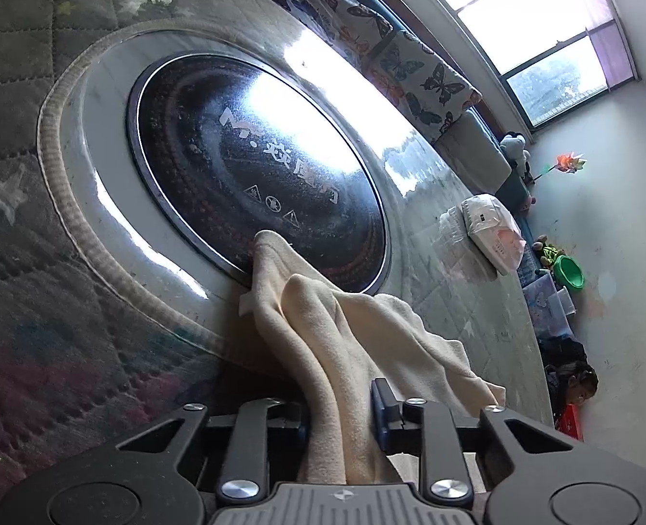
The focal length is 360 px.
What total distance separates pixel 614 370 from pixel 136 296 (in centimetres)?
239.3

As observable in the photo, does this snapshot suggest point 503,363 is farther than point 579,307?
No

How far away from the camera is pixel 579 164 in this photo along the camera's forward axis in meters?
2.095

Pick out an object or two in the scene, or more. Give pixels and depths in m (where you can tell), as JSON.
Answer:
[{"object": "window", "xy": [551, 51]}, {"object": "dark round inset", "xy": [256, 172], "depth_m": 0.226}, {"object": "bench", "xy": [468, 298], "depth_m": 0.395}, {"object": "butterfly-print cushions", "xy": [406, 65], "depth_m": 1.598}, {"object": "cream cloth", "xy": [343, 327]}]

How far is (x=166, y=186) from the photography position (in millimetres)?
170

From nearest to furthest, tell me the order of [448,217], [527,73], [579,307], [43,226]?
[43,226]
[448,217]
[579,307]
[527,73]

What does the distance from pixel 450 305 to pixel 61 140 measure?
0.346 meters

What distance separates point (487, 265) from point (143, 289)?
517mm

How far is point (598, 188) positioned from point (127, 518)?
9.948ft

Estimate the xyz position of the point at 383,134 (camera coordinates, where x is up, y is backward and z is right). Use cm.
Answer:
(16.7, -44.1, 7.6)

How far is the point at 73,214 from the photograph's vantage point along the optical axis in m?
0.123

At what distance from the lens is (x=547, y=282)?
1.920m

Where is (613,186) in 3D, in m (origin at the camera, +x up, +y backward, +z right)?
(0.648, -2.009, 2.159)

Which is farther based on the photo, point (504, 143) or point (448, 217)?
point (504, 143)

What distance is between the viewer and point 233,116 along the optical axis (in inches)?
9.27

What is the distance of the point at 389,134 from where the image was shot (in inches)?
18.20

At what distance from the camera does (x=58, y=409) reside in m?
0.088

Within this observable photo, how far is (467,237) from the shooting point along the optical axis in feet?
1.656
